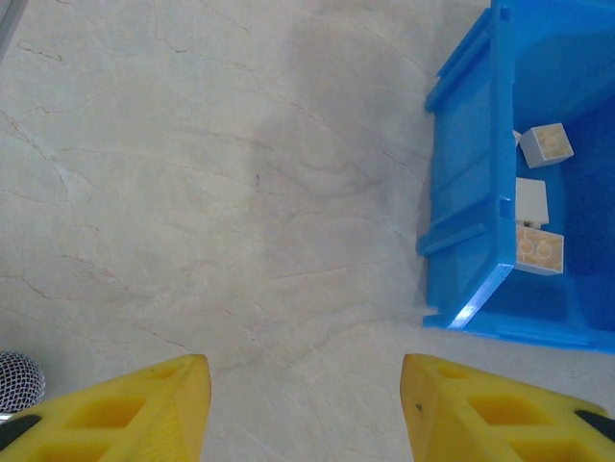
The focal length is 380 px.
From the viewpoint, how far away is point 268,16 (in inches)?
13.73

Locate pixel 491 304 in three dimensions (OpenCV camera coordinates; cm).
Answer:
(15.5, 5.9, 30.7)

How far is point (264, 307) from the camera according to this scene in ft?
0.938

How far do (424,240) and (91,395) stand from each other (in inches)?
10.71

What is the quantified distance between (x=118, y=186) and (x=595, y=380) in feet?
1.366

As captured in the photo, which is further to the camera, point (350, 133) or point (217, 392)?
point (350, 133)

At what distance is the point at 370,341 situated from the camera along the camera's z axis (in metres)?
0.291

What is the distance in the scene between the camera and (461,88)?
11.33 inches

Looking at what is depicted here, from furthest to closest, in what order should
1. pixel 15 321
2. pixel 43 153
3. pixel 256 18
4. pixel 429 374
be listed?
pixel 256 18 → pixel 43 153 → pixel 15 321 → pixel 429 374

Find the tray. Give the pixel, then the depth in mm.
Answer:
[471,192], 249 mm

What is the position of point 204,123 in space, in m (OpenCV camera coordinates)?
(-0.082, -0.091, 0.315)

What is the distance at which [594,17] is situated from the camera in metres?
0.268

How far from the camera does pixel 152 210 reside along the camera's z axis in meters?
0.292

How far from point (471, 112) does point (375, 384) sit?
0.692ft

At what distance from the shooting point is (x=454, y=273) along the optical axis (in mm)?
253

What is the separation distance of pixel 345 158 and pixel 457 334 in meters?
0.172

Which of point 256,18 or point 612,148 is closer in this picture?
point 612,148

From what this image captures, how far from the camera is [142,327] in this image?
0.888 feet
